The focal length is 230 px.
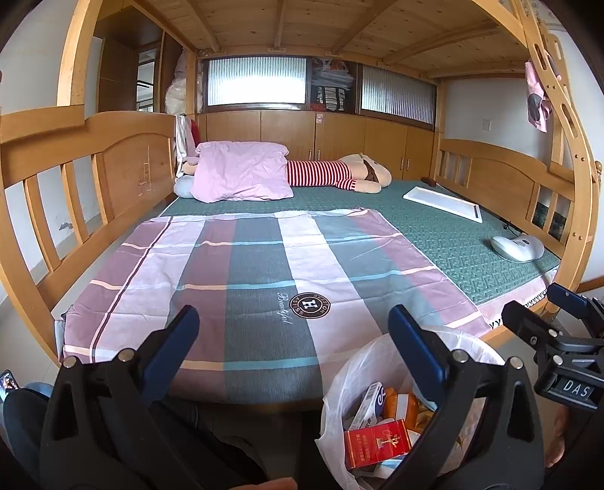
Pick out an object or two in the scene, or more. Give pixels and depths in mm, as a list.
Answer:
- bin (351, 377): 251 mm

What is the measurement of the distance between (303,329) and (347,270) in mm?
225

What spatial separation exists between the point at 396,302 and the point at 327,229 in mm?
383

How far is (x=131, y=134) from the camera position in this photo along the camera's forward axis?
0.644 metres

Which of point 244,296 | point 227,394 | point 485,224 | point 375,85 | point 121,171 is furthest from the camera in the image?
point 375,85

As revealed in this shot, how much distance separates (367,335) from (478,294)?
0.370 metres

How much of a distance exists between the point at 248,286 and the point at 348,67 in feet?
6.373

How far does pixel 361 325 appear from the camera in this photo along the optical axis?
0.409 m

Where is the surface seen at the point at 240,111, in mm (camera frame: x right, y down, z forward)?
(-365, -915, 1399)

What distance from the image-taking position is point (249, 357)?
13.48 inches

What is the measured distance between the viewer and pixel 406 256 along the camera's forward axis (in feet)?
2.072

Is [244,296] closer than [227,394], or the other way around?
[227,394]

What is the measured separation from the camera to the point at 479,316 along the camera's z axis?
39.5 centimetres

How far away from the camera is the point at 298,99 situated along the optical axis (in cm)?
146.9

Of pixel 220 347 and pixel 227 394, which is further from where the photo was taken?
pixel 220 347

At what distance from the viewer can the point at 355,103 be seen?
1489 millimetres

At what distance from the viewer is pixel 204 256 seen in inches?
24.07

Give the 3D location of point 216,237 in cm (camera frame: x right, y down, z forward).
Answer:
(-24.7, -1.7, 72.0)
